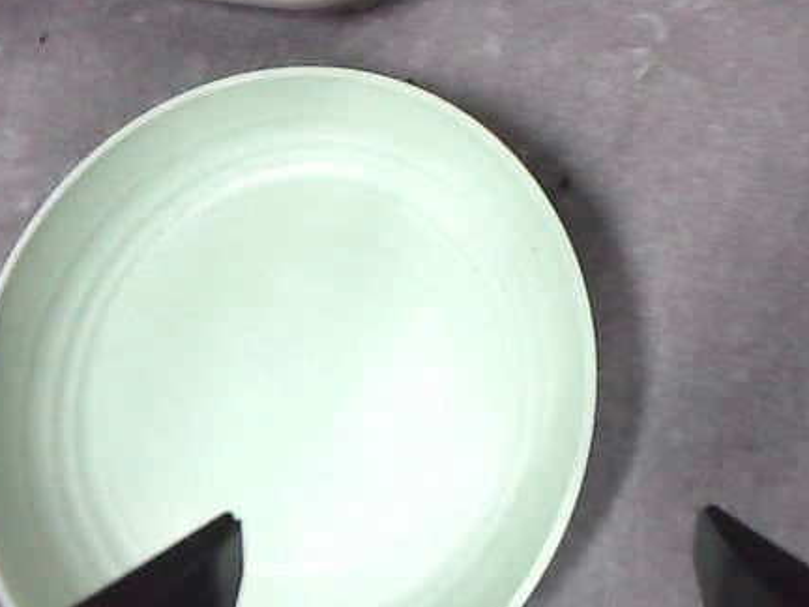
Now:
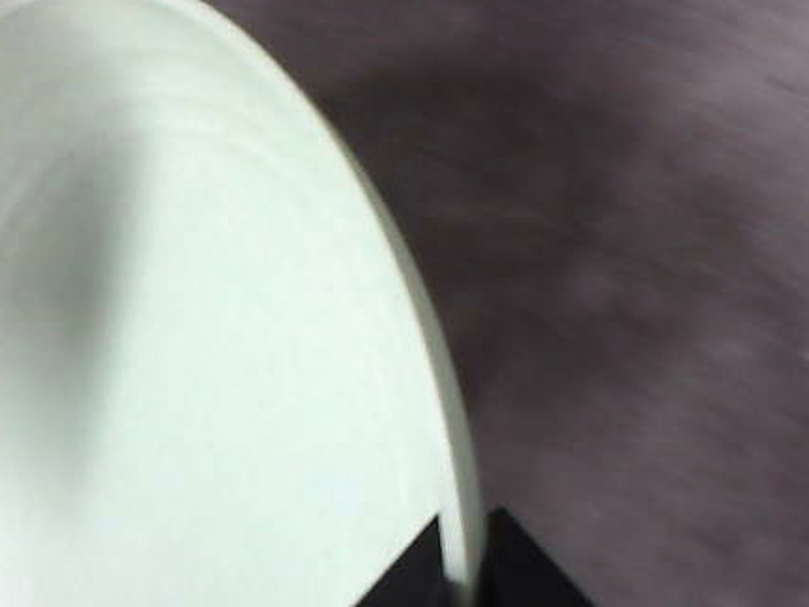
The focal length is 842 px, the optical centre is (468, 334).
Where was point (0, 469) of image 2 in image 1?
out of view
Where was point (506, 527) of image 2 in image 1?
on the gripper
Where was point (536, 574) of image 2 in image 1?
on the gripper
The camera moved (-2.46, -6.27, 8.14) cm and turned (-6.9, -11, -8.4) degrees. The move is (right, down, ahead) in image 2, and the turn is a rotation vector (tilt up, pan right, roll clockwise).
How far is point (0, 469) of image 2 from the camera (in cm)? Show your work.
Match in image 1: out of view, so can't triangulate
Estimated depth ≈ 20.0 cm
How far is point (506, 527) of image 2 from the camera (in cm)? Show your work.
Match in image 1: it moves with the camera, so can't triangulate
Estimated depth ≈ 11.4 cm
